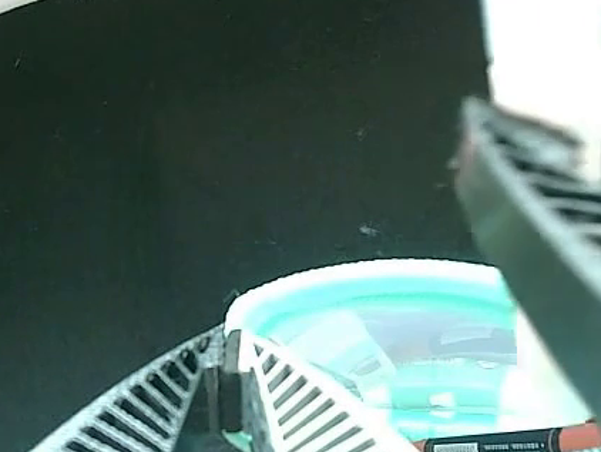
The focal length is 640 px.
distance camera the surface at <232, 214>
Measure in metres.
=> ~0.328 metres
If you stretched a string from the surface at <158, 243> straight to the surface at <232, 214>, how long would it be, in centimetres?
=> ~4.2 centimetres
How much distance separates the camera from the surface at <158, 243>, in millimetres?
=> ~333 millimetres
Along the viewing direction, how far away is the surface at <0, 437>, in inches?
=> ~12.9 inches
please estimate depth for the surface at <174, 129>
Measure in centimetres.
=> ~34.2 centimetres
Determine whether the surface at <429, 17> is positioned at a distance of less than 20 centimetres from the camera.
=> nope
